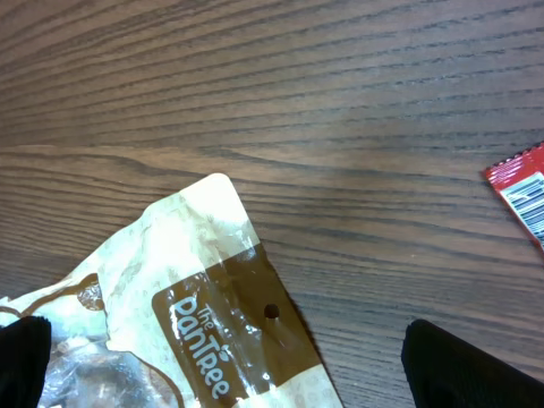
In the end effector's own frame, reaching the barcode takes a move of 12.7 centimetres to the right, 0.6 centimetres up and 6.2 centimetres forward.
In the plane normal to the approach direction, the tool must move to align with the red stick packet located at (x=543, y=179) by 12.7 centimetres to the right and 1.8 centimetres up.
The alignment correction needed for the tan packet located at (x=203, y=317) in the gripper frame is 1.3 centimetres to the left and 5.9 centimetres down.
